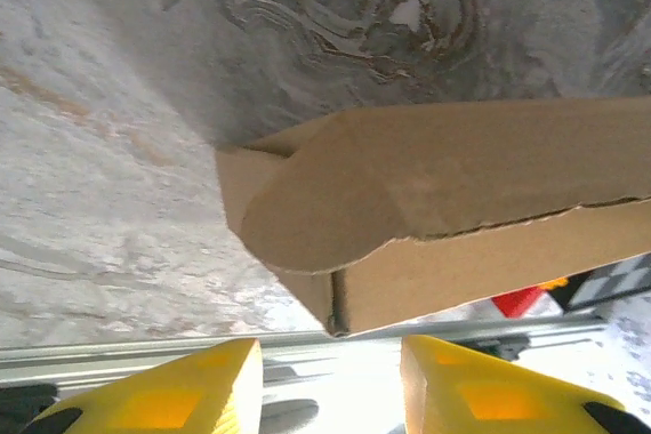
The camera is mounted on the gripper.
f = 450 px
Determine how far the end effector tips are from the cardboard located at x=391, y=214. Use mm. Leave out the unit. 34
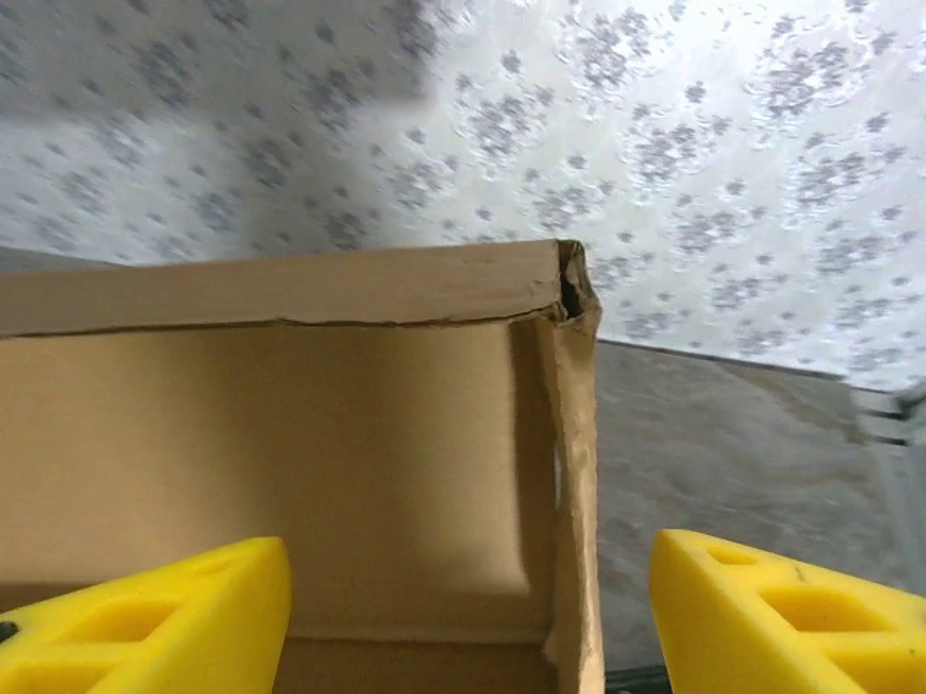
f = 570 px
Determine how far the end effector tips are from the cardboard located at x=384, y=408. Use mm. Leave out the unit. 81
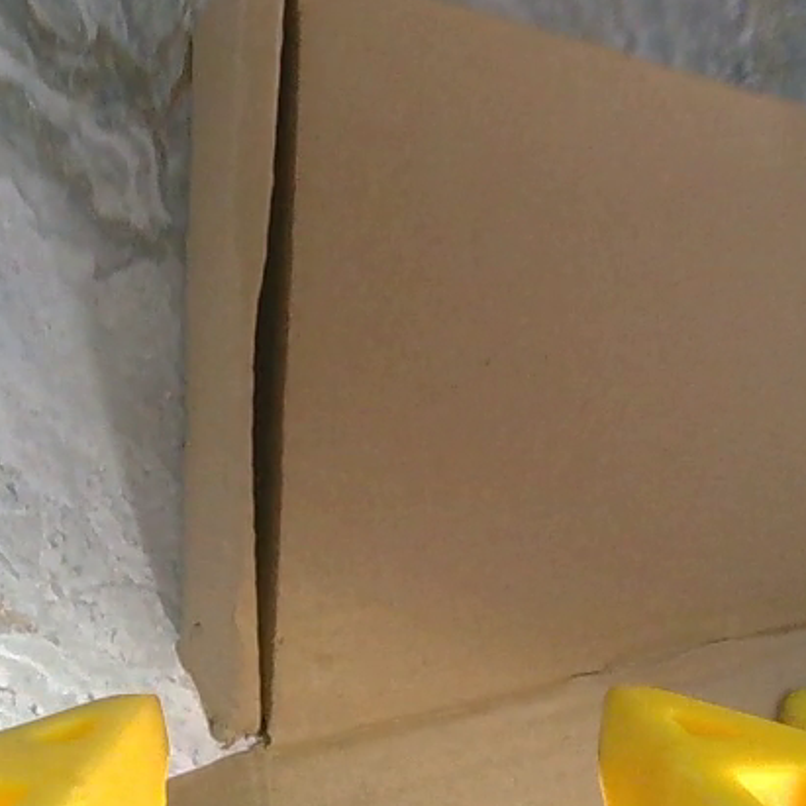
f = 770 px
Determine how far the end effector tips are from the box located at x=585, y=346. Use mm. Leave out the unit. 130
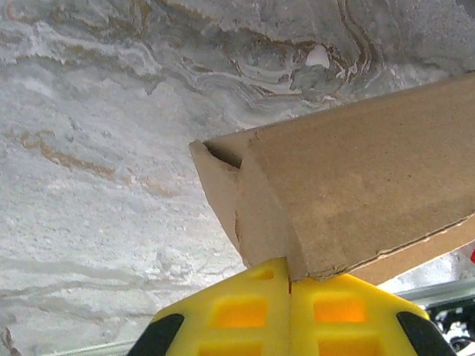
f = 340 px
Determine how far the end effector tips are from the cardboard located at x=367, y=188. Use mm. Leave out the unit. 35
